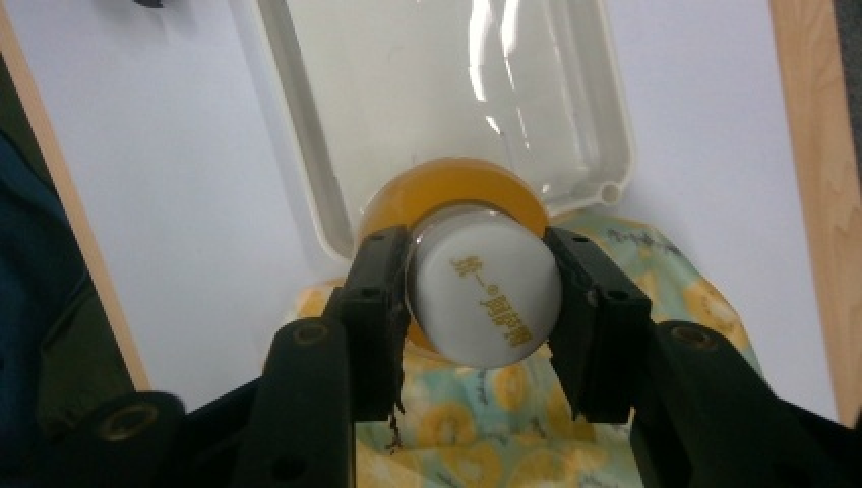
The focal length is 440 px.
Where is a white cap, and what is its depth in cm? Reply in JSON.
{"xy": [482, 275], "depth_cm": 8.8}
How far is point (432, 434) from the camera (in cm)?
30.6
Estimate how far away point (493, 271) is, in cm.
8.8
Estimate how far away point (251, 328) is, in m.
0.30
